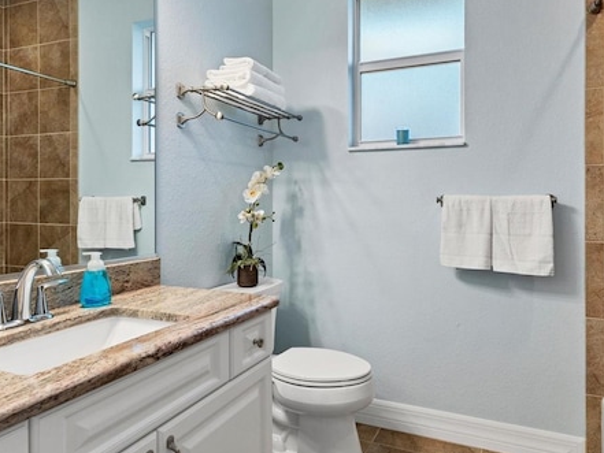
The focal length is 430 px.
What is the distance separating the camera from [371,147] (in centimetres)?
214

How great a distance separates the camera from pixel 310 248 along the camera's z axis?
7.69 feet

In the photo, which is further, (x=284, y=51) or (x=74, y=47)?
(x=284, y=51)

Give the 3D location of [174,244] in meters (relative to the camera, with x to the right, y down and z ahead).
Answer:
(-0.51, 0.07, 1.80)

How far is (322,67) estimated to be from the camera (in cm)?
227

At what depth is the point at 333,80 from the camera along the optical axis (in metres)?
2.25

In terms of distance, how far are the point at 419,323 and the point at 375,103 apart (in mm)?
1168

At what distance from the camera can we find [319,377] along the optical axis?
64.5 inches

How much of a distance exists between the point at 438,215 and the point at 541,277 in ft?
1.73

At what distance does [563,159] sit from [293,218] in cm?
135

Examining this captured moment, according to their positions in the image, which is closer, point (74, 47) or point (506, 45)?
point (74, 47)

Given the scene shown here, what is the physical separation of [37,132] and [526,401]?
6.94ft

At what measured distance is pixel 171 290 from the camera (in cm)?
156

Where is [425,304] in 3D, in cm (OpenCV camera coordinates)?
(61, 38, 204)

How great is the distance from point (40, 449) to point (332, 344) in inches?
66.3

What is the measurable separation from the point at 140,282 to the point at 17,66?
30.0 inches

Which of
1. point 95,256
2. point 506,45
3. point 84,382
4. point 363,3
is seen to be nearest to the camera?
point 84,382

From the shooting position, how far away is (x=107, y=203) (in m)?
1.52

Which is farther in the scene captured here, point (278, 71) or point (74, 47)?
point (278, 71)

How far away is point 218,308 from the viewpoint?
4.16 feet

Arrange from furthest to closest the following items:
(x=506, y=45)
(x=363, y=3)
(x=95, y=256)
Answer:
(x=363, y=3) > (x=506, y=45) > (x=95, y=256)

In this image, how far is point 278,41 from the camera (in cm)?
239

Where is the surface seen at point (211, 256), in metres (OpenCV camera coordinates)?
(-0.40, 0.14, 2.00)
